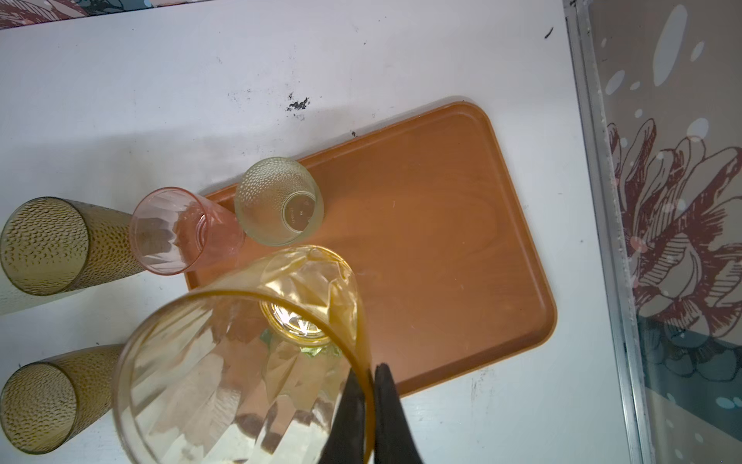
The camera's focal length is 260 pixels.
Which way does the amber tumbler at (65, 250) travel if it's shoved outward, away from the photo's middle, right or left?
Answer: Left
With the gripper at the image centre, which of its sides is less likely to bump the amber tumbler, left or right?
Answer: Right
